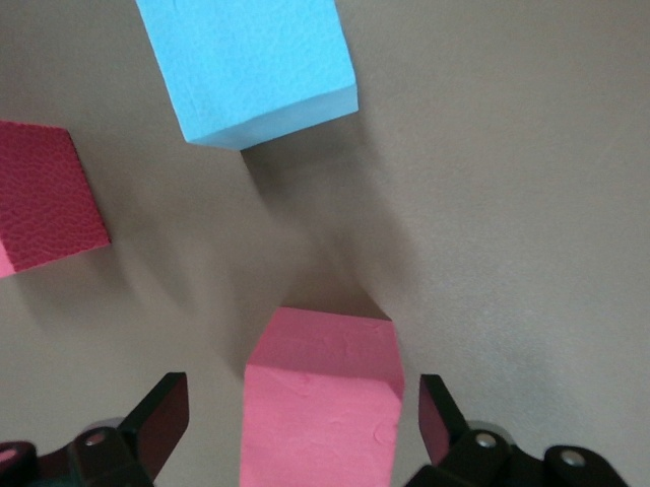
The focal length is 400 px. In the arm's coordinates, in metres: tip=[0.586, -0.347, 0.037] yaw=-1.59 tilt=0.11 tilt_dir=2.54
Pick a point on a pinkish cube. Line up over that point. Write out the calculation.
Pinkish cube: pixel (324, 406)
Where the gripper would land: (303, 396)
Gap right in the image: about 0.010 m
Gap up in the image: about 0.008 m (as if seen from straight overhead; perspective puts the point's pixel below the landing spot)
Image right, in the arm's axes = (cos(yaw), sin(yaw)) = (cos(-1.59), sin(-1.59)) = (-0.019, -1.000)
Image up, in the arm's axes = (-sin(yaw), cos(yaw)) = (1.000, -0.019)
Move = gap right * image right + gap up * image up = 0.010 * (-0.019, -1.000) + 0.008 * (1.000, -0.019) = (0.008, -0.010) m
Goal = tip + move = (0.586, -0.347) + (0.008, -0.010) = (0.594, -0.357) m
Distance to move = sqrt(0.008^2 + (-0.010)^2) = 0.013 m
Already lined up (within 0.02 m)? 0.013 < 0.02, so yes
